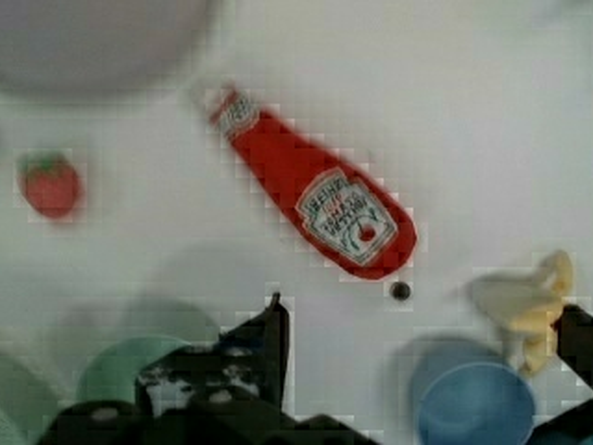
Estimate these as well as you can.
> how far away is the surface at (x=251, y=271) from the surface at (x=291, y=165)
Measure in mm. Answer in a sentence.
The distance from the surface at (x=291, y=165) to the surface at (x=251, y=271) is 97 mm.
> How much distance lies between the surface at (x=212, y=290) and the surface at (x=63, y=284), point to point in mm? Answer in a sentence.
In the real scene, the surface at (x=212, y=290) and the surface at (x=63, y=284) are separated by 123 mm, point to point.
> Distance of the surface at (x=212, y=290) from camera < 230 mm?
no
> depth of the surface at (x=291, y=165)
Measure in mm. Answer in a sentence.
The distance from the camera to the surface at (x=291, y=165) is 454 mm.
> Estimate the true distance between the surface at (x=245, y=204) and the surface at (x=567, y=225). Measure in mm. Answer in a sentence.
The surface at (x=245, y=204) and the surface at (x=567, y=225) sit about 266 mm from each other.
